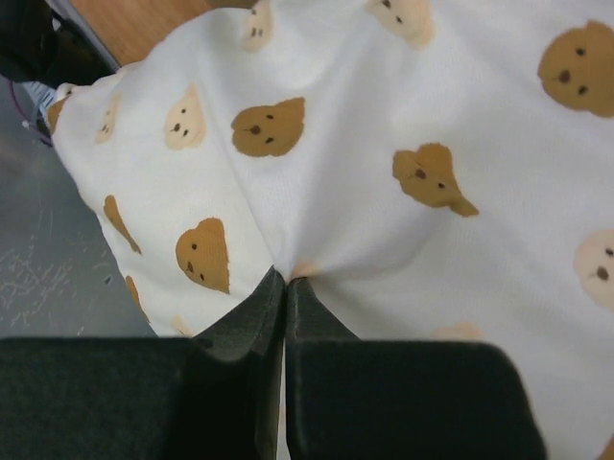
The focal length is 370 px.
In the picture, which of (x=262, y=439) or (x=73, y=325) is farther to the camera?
(x=73, y=325)

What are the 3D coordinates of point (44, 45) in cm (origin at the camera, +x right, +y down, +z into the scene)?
(-28.3, -19.9, 40.3)

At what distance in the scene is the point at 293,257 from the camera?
0.148m

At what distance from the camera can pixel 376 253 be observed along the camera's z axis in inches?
6.31

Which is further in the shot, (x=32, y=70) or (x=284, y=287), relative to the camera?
(x=32, y=70)

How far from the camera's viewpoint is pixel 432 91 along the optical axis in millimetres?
180

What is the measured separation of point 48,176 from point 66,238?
9.3cm

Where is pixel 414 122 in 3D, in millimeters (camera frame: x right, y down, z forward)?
(54, -51, 181)

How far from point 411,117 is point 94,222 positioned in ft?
1.351

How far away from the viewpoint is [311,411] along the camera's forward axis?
0.030 meters

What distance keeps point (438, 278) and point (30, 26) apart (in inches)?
18.23

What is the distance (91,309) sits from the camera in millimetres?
437

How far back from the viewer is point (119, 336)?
42.0cm

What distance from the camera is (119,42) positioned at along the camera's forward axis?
1.567 ft

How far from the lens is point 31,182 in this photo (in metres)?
0.499

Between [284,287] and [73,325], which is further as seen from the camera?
[73,325]

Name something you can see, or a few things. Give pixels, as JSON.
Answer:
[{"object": "blanket", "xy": [384, 144]}]

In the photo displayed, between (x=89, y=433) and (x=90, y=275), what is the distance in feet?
1.578
